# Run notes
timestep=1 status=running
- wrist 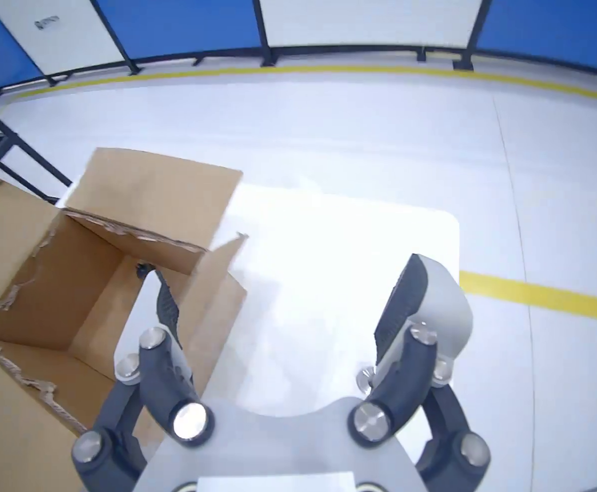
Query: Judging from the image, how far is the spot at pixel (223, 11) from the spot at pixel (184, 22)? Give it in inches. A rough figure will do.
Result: 15 inches.
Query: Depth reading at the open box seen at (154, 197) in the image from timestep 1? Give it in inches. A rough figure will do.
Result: 14 inches.
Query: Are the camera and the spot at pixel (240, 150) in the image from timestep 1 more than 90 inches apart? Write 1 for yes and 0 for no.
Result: 0
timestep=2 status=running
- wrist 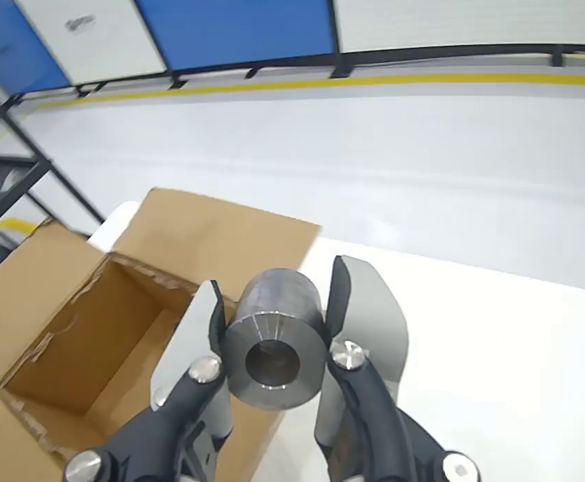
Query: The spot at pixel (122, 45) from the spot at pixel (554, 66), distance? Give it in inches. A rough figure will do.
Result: 123 inches.
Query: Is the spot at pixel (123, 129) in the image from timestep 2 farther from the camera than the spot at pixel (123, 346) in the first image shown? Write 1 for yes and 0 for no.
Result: 1
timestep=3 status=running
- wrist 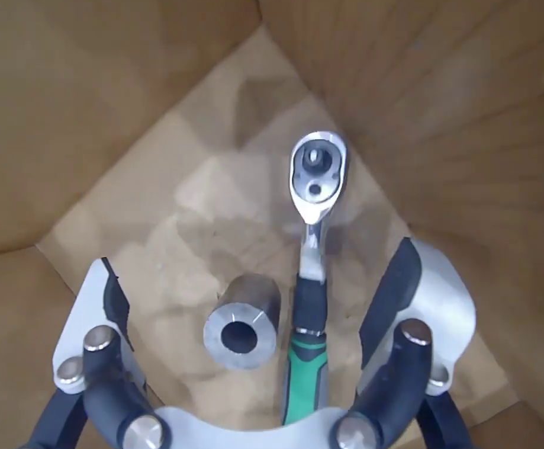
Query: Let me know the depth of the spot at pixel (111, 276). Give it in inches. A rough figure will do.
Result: 4 inches.
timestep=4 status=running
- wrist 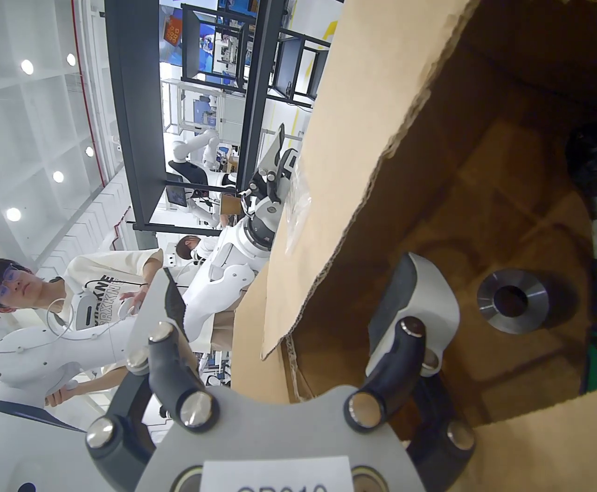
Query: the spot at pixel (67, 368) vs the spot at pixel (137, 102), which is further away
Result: The spot at pixel (137, 102).
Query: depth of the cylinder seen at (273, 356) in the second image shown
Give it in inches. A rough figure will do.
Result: 5 inches.
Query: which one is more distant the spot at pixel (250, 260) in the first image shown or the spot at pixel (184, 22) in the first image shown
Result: The spot at pixel (184, 22) in the first image shown.
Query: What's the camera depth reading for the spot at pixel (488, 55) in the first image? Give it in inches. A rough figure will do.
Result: 64 inches.
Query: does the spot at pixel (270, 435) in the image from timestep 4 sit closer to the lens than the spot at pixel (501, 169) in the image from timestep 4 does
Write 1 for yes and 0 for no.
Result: 1
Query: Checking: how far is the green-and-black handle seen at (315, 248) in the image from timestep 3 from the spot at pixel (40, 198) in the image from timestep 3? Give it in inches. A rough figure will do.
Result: 6 inches.
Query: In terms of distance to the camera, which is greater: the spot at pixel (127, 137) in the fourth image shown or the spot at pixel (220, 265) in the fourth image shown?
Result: The spot at pixel (127, 137) in the fourth image shown.
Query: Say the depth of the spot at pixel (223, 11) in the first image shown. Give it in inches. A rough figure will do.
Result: 70 inches.
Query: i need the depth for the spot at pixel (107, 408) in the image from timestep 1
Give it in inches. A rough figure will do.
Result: 3 inches.
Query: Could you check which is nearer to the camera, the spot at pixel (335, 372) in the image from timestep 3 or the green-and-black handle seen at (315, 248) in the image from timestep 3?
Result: The green-and-black handle seen at (315, 248) in the image from timestep 3.
